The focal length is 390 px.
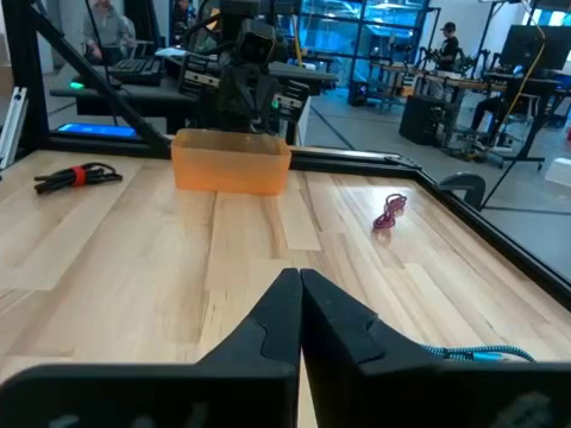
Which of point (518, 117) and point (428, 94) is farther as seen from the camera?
point (428, 94)

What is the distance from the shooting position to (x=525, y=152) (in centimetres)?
453.1

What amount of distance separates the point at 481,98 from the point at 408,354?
5821 millimetres

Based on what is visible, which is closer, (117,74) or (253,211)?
(253,211)

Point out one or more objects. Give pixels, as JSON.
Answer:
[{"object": "teal cable", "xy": [469, 352]}]

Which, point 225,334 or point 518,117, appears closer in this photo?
point 225,334

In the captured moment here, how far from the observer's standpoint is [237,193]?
60.0 cm

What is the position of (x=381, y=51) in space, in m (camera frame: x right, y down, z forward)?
(1.266, -2.160, 5.211)

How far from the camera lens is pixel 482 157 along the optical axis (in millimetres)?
4595

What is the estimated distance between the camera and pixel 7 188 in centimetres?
51.6

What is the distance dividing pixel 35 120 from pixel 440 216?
0.71 metres

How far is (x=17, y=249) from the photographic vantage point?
388 millimetres

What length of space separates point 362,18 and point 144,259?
543.0 cm

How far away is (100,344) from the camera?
29.0 cm

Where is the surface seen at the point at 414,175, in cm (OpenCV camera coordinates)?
(25.6, -7.7, 78.5)

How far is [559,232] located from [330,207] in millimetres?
3012

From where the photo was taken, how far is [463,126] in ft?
16.71

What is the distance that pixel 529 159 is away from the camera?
463.8cm
